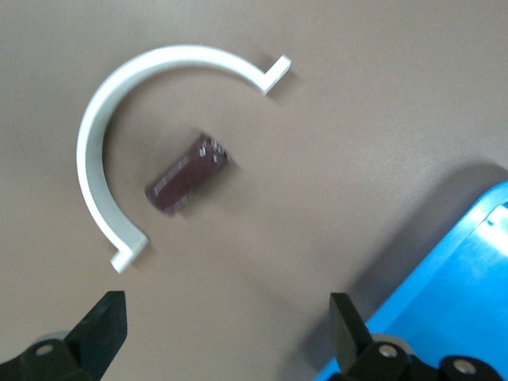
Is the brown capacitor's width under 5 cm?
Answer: Yep.
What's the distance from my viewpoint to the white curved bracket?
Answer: 26.4 cm.
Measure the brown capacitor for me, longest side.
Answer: It measures roughly 6.3 cm.
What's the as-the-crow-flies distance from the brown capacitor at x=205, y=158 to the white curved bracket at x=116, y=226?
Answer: Around 9.0 cm.
